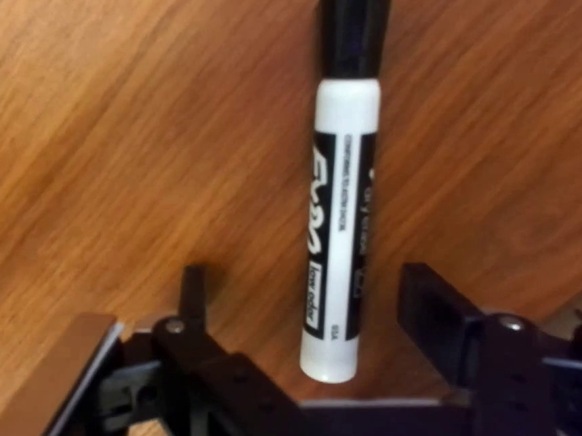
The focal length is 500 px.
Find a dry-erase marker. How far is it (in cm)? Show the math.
Pixel: (335, 152)
Edge pixels: (311, 183), (371, 186)
Apparent size = sqrt((371 - 311)^2 + (186 - 183)^2) = 60 px
Physical size ≈ 1.6 cm
Distance from the camera = focal length * physical size / apparent size = 500 * 1.6 / 60 = 13.3 cm
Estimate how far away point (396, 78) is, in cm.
13.7
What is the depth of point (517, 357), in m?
0.102
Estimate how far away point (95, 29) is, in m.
0.137
